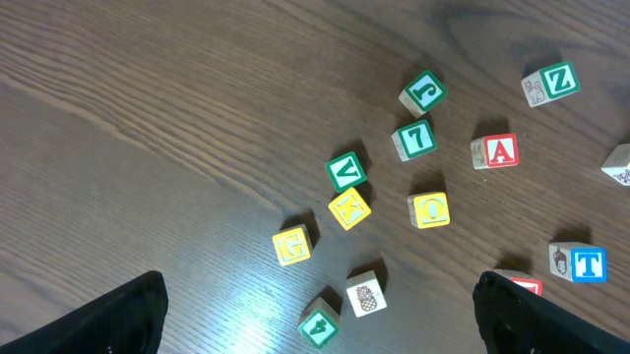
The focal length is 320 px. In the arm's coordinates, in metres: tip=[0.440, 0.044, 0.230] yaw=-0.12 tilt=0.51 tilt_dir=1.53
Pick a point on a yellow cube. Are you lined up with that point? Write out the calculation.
Yellow cube: at (350, 210)
Going straight down, the gripper lands at: (325, 221)
Gap right in the picture ≈ 0.024 m
Gap up in the picture ≈ 0.013 m
Picture right, in the arm's axes = (cos(yaw), sin(yaw)) = (cos(-0.12), sin(-0.12)) = (0.993, -0.120)
Picture up, in the arm's axes = (-sin(yaw), cos(yaw)) = (0.120, 0.993)
Move = gap right · picture right + gap up · picture up = 0.024 · (0.993, -0.120) + 0.013 · (0.120, 0.993) = (0.025, 0.010) m
New position = tip + move = (0.440, 0.044) + (0.025, 0.010) = (0.465, 0.054) m
Length of the move = √(0.025² + 0.010²) = 0.027 m
Lined up (within 0.02 m)? 0.027 ≥ 0.02, so no
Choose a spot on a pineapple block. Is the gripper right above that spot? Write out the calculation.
Pineapple block: at (364, 290)
Going straight down, the gripper lands at: (325, 221)
Gap right in the picture ≈ 0.038 m
Gap up in the picture ≈ -0.061 m
Picture right, in the arm's axes = (cos(yaw), sin(yaw)) = (cos(-0.12), sin(-0.12)) = (0.993, -0.120)
Picture up, in the arm's axes = (-sin(yaw), cos(yaw)) = (0.120, 0.993)
Move = gap right · picture right + gap up · picture up = 0.038 · (0.993, -0.120) + (-0.061) · (0.120, 0.993) = (0.030, -0.065) m
New position = tip + move = (0.440, 0.044) + (0.030, -0.065) = (0.470, -0.021) m
Length of the move = √(0.030² + (-0.065)²) = 0.072 m
Lined up (within 0.02 m)? 0.072 ≥ 0.02, so no
